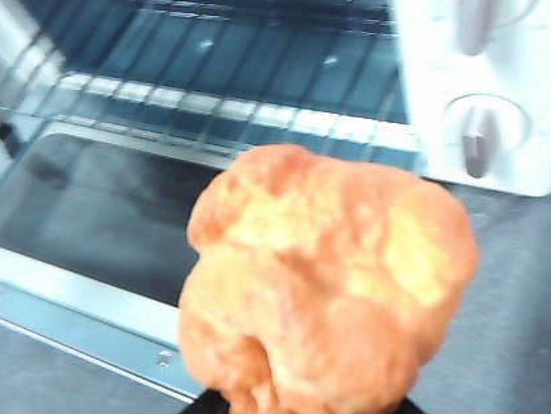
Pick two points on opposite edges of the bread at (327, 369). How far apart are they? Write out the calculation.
Real span ≈ 3.7 cm
Edge pixels: (180, 335), (408, 388)
Span in pixels = √((408 − 180)² + (388 − 335)²) = 234 px
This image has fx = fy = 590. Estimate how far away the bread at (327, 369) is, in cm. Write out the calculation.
Distance = focal length × real span / span in pixels = 590 × 3.7 / 234 = 9.3 cm
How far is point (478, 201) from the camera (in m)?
0.34
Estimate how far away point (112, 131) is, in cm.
45.0
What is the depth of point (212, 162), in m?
0.41
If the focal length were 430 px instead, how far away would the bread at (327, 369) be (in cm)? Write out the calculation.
Distance = focal length × real span / span in pixels = 430 × 3.7 / 234 = 6.8 cm
